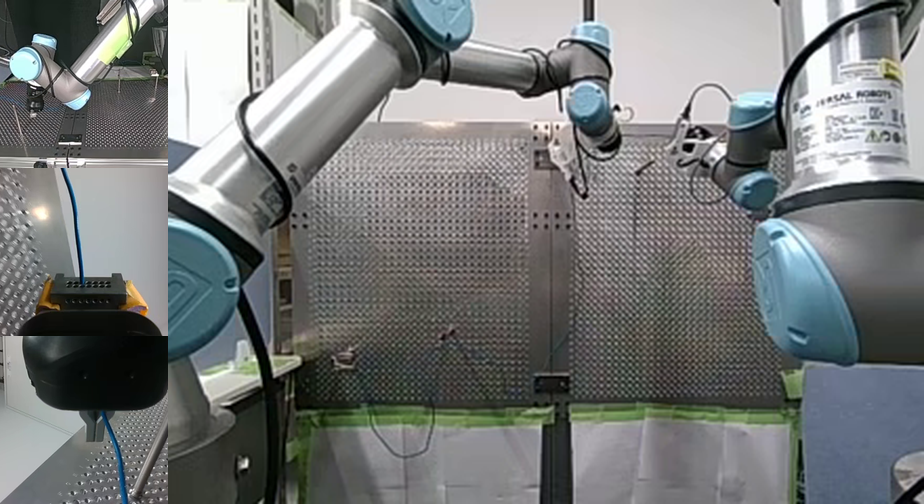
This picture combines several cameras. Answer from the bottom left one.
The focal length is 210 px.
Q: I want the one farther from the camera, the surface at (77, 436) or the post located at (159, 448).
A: surface at (77, 436)
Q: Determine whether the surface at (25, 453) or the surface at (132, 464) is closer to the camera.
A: surface at (132, 464)
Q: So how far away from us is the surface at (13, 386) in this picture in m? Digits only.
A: 1.59
